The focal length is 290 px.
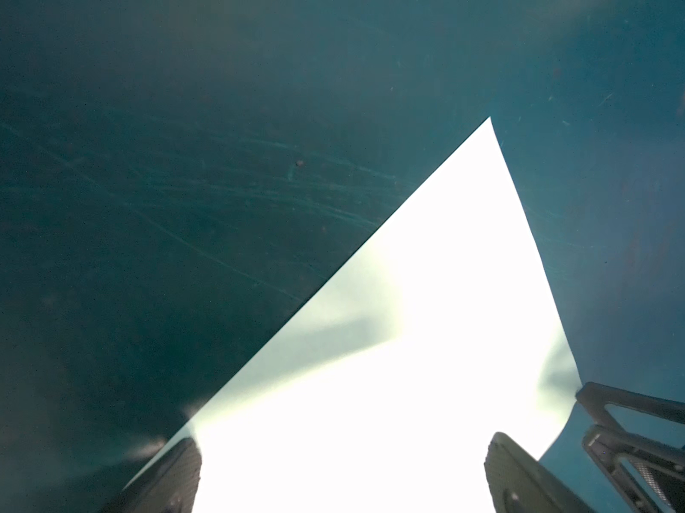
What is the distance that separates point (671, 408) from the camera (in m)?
0.159

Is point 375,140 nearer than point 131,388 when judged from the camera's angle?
No

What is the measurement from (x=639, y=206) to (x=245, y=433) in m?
0.274

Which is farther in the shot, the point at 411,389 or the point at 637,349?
the point at 637,349

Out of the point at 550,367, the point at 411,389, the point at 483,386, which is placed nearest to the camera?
the point at 411,389

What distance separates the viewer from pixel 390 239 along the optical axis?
11.7cm

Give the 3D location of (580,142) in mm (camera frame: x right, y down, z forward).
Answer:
(131, -58, 161)

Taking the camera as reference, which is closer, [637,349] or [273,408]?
[273,408]

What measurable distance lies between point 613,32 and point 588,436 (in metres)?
0.204

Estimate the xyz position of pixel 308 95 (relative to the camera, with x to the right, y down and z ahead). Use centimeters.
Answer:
(-1.1, -4.9, 9.6)

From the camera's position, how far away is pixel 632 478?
14.0 centimetres

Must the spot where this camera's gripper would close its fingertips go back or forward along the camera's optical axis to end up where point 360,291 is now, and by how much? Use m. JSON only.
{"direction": "forward", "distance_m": 0.023}

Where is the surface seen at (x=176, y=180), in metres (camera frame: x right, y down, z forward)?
(-0.048, -0.020, 0.084)

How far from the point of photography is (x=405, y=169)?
0.115m

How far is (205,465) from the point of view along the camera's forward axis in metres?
0.096

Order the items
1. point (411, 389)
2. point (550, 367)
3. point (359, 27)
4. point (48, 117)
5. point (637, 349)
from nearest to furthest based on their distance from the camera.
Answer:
1. point (48, 117)
2. point (359, 27)
3. point (411, 389)
4. point (550, 367)
5. point (637, 349)

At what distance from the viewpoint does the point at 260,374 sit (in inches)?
3.97

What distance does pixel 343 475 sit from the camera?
0.400 feet

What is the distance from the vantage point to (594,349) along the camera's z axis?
20.1 centimetres

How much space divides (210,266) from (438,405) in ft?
0.406

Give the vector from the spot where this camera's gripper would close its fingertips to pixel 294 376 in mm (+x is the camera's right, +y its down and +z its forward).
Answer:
(-17, -13, 15)

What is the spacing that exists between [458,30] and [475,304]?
11.1 cm

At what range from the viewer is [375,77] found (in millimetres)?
106

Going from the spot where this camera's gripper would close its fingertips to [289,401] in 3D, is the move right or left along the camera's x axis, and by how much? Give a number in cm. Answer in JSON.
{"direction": "left", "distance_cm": 1.9}

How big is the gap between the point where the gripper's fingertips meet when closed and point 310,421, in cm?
2.5

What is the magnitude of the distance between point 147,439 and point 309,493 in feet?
0.223

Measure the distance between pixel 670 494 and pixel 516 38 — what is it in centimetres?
20.6
